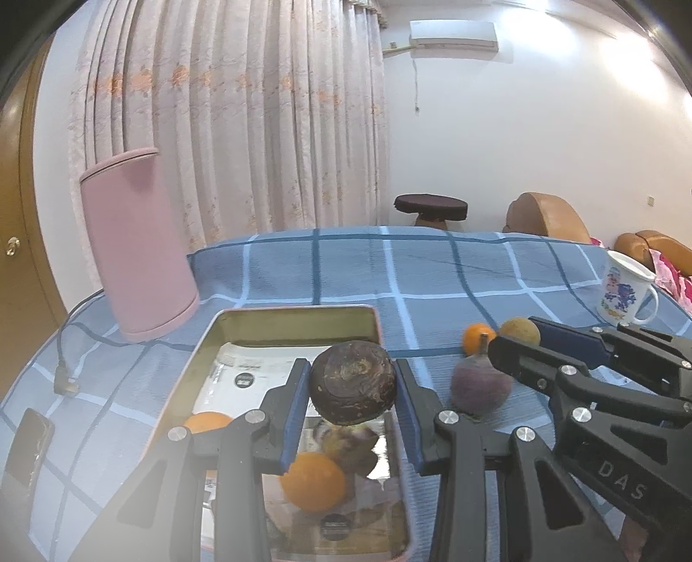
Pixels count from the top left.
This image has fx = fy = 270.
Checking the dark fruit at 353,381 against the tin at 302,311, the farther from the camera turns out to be the tin.
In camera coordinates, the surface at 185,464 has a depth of 5.3 centimeters.
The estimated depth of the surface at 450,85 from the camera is 172.3 centimeters.
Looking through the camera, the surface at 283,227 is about 138.6 centimeters away.
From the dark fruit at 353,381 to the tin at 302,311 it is 14.4 centimeters.
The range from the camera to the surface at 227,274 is 36.9 centimeters.
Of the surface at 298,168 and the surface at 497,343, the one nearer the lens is the surface at 497,343.
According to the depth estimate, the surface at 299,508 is 12.2 centimeters from the camera.
